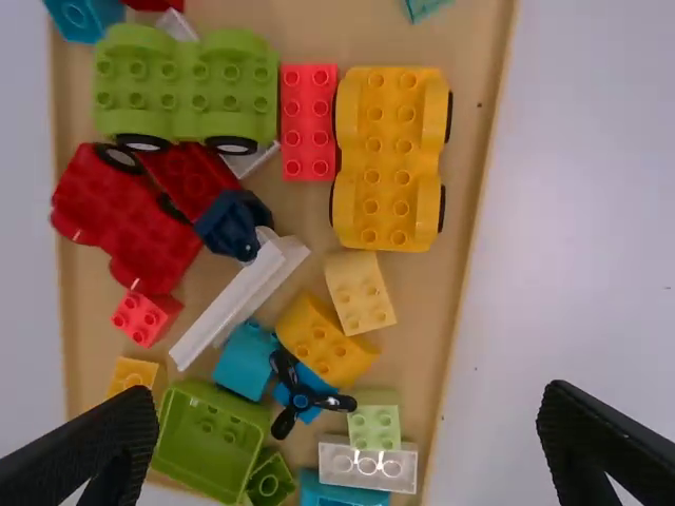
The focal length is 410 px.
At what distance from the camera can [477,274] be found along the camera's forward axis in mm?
247

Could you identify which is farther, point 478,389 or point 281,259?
point 478,389

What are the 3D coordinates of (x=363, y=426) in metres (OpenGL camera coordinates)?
(0.010, -0.104, -0.252)

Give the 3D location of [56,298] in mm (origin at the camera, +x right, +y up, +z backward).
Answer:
(-216, -31, -304)

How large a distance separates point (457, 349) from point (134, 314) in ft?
0.690

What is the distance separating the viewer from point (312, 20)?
9.06 inches

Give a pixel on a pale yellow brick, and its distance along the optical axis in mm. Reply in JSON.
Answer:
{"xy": [359, 293], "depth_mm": 238}

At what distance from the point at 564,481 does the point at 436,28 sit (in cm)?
21.7

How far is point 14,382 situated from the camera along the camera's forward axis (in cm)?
32.7

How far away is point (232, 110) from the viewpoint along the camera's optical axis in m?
0.216

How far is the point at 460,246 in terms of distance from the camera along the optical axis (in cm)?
24.3

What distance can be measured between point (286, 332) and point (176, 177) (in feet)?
0.367

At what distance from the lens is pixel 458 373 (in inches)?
10.29

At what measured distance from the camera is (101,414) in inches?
2.99

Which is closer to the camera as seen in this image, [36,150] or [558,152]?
[558,152]

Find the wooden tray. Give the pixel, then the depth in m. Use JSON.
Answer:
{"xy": [432, 306], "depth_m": 0.253}

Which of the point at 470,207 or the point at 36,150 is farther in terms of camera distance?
the point at 36,150

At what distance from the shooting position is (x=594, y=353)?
0.244m

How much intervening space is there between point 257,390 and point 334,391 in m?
0.047

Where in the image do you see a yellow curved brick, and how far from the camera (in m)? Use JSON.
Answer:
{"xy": [323, 343], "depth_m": 0.246}
